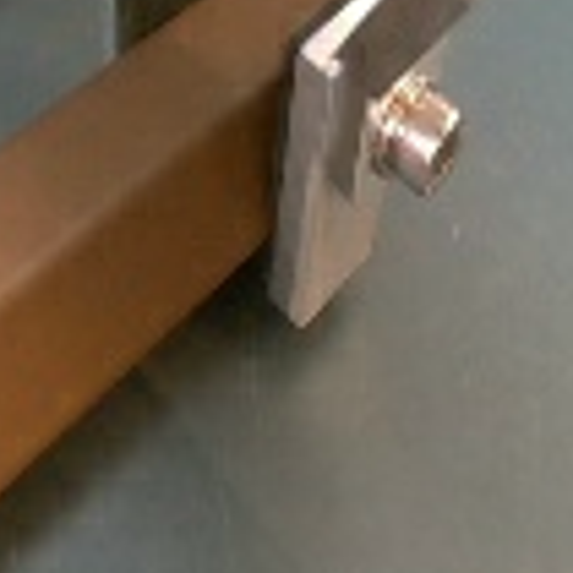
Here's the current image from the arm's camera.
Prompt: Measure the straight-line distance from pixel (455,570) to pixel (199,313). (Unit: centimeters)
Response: 5.2 centimeters

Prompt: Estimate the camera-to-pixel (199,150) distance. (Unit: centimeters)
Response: 13.3 centimeters

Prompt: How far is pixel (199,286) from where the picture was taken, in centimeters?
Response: 14.3 centimeters

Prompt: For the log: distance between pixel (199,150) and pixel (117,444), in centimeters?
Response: 3.7 centimeters

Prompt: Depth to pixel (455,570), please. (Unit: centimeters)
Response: 13.1 centimeters

